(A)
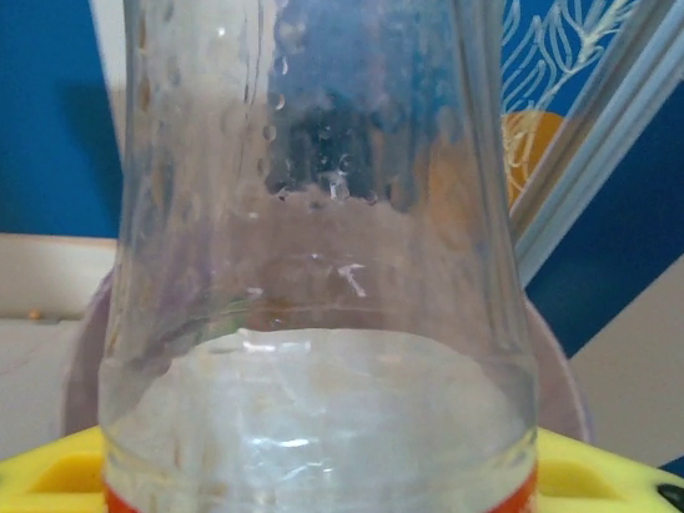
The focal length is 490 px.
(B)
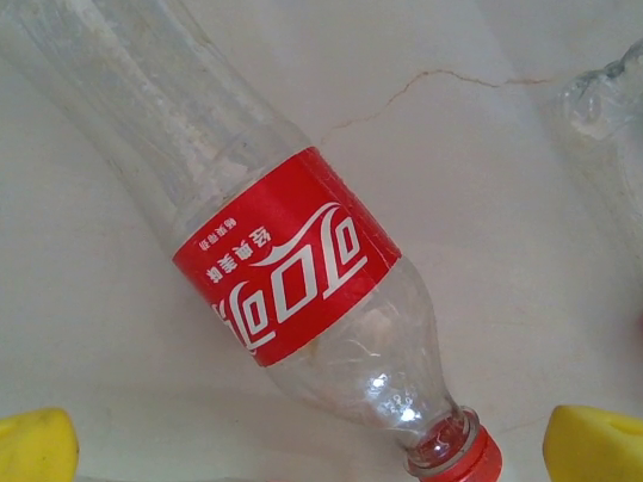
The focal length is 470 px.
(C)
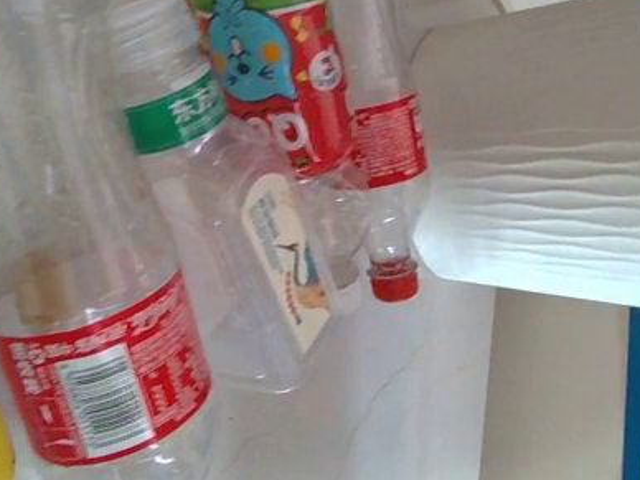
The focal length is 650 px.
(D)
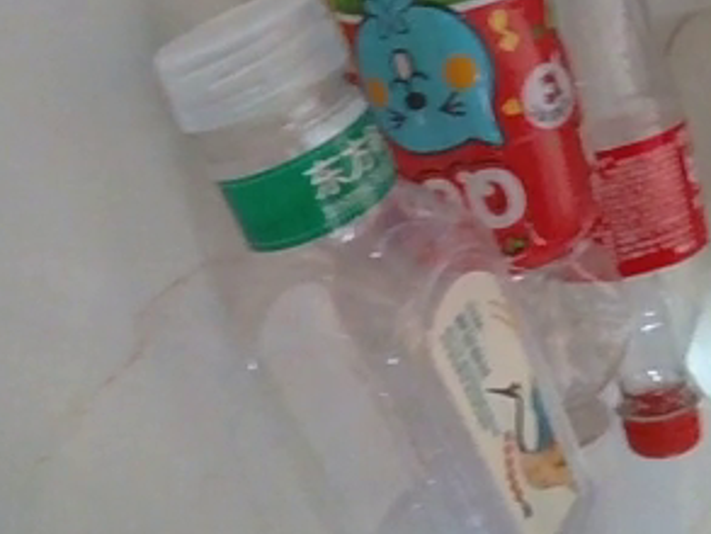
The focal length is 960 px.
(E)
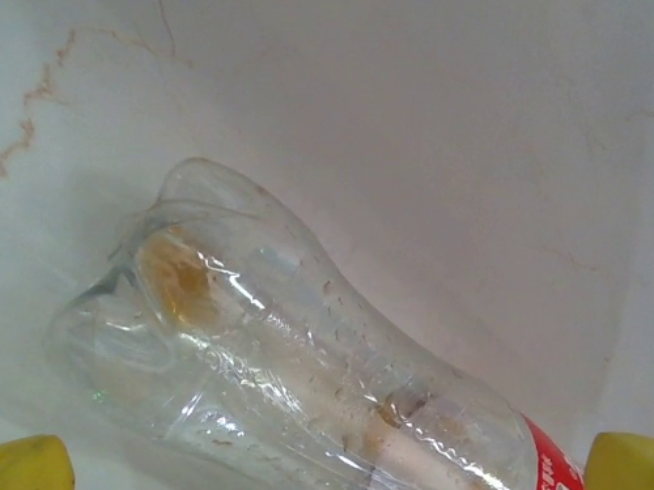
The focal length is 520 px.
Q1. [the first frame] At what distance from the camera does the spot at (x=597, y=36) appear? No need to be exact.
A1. ~37 centimetres

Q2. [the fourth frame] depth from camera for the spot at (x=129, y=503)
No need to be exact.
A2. ~22 centimetres

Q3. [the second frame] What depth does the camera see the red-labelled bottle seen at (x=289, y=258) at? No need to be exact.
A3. ~13 centimetres

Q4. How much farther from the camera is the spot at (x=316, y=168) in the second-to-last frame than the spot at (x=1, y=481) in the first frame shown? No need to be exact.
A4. 14 centimetres

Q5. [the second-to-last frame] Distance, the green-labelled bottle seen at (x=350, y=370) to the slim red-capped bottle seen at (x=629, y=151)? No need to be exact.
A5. ~15 centimetres

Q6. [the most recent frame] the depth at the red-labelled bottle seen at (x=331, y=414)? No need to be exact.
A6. ~11 centimetres

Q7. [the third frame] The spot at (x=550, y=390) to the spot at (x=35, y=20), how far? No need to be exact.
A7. ~69 centimetres

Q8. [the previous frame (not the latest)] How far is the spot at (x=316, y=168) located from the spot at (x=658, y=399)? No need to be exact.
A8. ~21 centimetres

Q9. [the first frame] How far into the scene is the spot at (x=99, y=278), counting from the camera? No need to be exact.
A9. ~53 centimetres

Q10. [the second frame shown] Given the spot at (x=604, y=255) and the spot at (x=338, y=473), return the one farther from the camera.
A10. The spot at (x=604, y=255)

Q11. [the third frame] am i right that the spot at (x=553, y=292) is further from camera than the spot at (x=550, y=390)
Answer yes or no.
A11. No

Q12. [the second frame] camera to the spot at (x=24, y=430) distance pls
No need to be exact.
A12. ~8 centimetres

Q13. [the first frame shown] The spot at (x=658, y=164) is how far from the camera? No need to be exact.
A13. ~38 centimetres

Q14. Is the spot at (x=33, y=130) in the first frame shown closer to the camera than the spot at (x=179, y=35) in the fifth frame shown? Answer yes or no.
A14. No

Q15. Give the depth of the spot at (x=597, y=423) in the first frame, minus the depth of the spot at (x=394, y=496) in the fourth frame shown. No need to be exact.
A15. 20 centimetres

